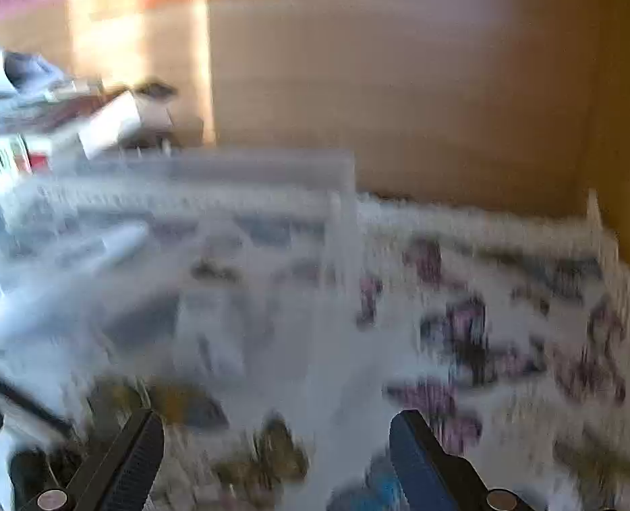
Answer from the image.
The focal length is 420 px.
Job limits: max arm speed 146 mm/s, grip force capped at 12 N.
How far back from the lens is the bin @ (151, 247)? Use cm. Format: JSON
=> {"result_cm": 31}
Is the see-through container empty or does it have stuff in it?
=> Has stuff in it
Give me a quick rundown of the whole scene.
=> A clear plastic container with a few items in it sits on a white cloth printed with butterflies, in front of a wooden panel. A messy stack of what looks like papers or books is at the back left. The image is blurry, and two dark gripper fingers show at the bottom edge.
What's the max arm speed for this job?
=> 146 mm/s
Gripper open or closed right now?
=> It's open, with a wide gap between the fingers.
I'd like the distance from the camera to the surface at (559, 342). Use cm. Format: JSON
=> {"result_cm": 24}
